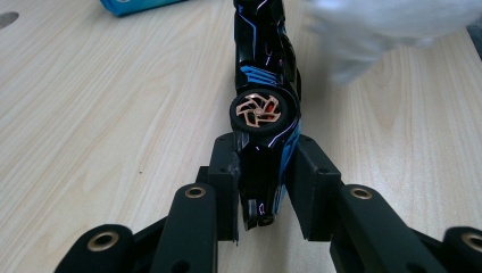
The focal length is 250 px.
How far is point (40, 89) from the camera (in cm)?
22.5
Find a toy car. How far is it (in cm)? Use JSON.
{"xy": [264, 85], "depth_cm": 8.7}
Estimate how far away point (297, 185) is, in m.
0.086
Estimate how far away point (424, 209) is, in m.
0.126
